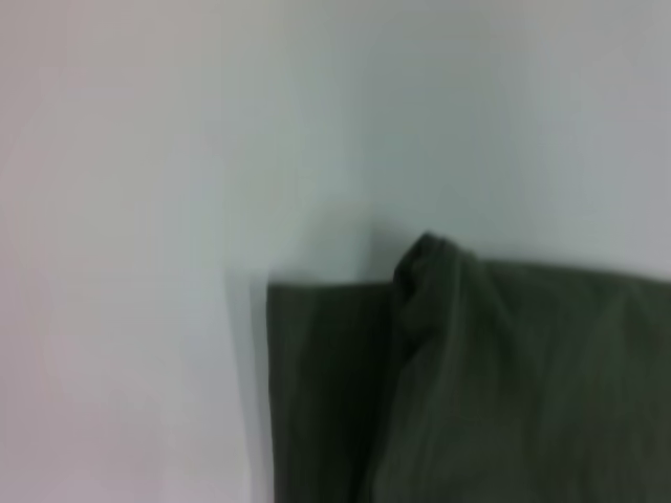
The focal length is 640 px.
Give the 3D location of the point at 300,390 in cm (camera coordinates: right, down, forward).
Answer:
(-1.0, 5.1, 23.9)

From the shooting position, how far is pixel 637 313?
343 millimetres

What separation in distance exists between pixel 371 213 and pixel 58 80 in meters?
0.133

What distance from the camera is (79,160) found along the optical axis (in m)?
0.224

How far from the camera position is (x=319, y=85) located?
281 mm

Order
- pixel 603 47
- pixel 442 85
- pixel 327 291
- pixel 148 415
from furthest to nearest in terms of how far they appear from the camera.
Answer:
pixel 603 47, pixel 442 85, pixel 327 291, pixel 148 415

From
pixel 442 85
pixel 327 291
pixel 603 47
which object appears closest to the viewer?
pixel 327 291

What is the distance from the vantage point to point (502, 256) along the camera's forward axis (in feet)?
1.016

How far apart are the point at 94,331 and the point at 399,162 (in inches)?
5.96

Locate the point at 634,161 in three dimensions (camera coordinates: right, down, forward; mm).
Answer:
(176, -54, 371)

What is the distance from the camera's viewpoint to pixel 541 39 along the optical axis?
35.6cm

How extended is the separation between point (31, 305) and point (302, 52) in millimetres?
153

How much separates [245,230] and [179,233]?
2.6cm

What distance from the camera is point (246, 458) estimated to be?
23.0 centimetres

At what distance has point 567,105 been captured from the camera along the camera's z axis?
354mm

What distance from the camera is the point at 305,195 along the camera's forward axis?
0.869 feet

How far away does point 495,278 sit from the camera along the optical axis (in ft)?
0.986

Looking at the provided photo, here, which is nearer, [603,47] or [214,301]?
[214,301]

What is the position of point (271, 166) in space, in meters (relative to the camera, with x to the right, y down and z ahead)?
(-0.023, -0.036, 0.260)

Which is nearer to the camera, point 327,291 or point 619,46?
point 327,291

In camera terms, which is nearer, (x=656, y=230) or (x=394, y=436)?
(x=394, y=436)

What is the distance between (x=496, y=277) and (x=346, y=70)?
0.388ft

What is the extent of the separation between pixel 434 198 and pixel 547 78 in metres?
0.113
